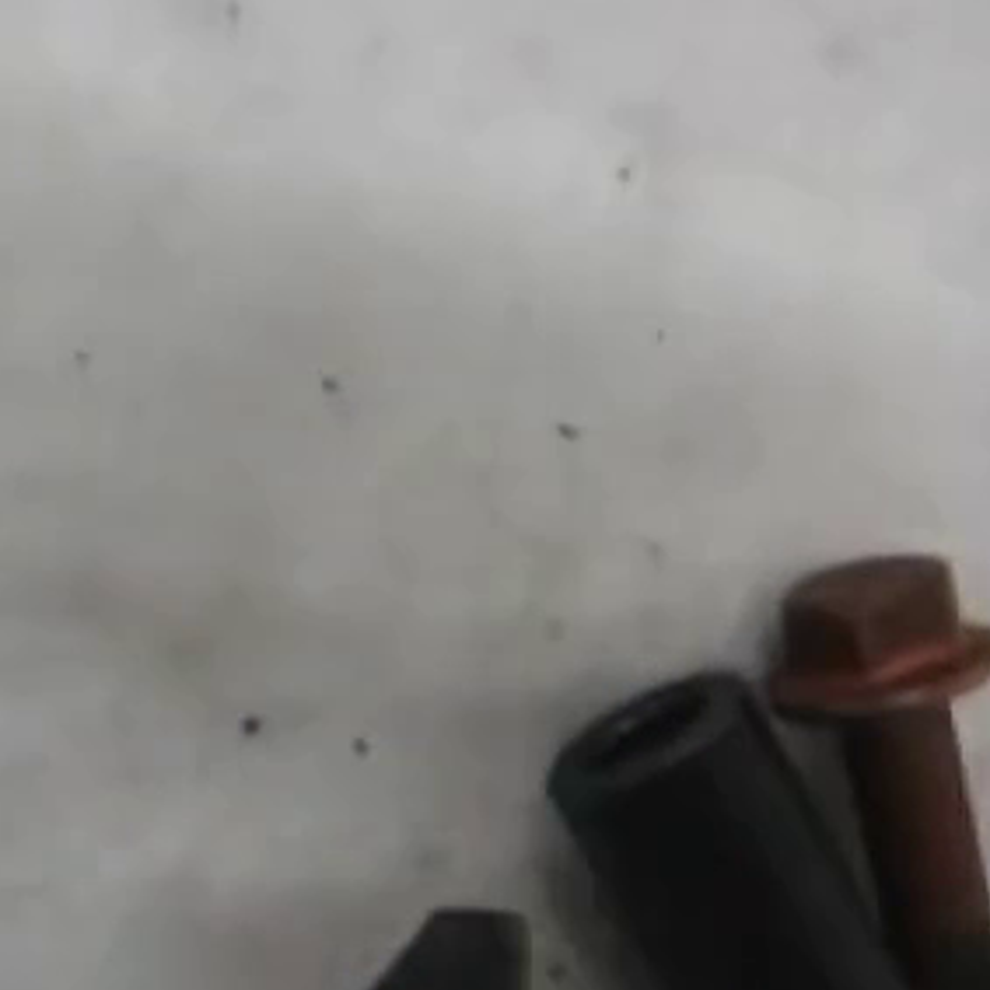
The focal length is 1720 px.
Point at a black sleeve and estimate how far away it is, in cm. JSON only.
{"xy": [739, 911], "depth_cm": 13.0}
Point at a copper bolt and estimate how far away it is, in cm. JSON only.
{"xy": [897, 732], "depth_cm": 14.3}
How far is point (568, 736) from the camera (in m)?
0.14
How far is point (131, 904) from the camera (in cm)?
12.3
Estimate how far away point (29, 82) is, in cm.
12.0
